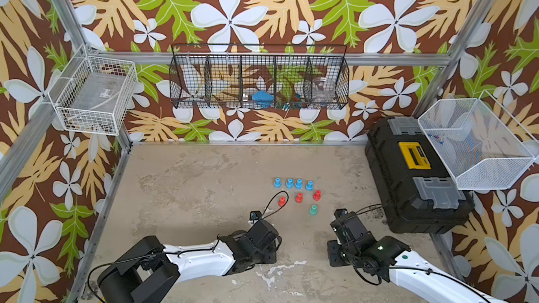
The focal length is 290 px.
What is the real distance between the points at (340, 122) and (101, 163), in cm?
95.2
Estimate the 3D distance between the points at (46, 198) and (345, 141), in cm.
110.7
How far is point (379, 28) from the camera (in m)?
0.891
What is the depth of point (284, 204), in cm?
103.8
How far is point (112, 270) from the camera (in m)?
0.479
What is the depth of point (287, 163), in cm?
117.5
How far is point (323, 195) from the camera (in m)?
1.070
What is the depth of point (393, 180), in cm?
94.1
